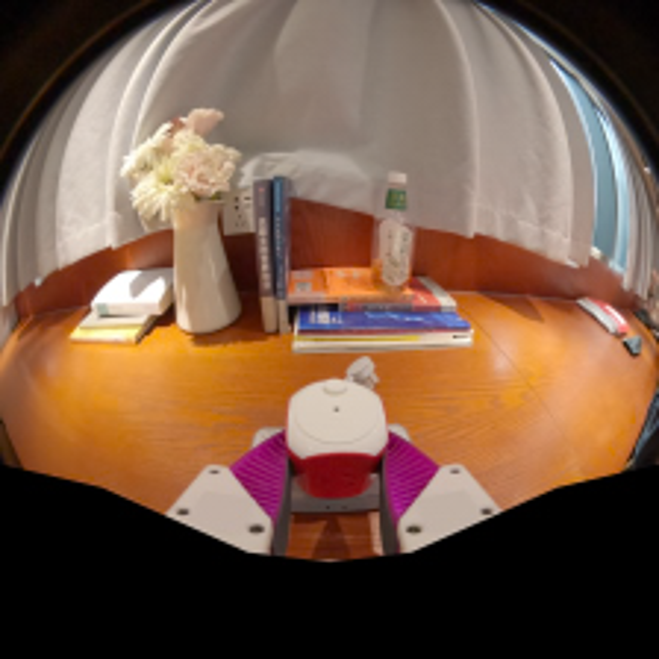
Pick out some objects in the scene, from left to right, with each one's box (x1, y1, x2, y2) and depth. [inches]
book: [91, 268, 174, 318], 16.0 in
flower bouquet: [121, 109, 241, 332], 9.4 in
white flower vase: [174, 203, 241, 332], 15.1 in
white wall outlet: [224, 188, 256, 235], 16.9 in
book: [253, 179, 279, 332], 11.7 in
book: [274, 177, 291, 332], 11.6 in
book: [288, 268, 415, 306], 17.8 in
book: [297, 306, 471, 338], 15.6 in
book: [341, 277, 456, 312], 17.7 in
clear plastic bottle: [371, 171, 415, 294], 14.8 in

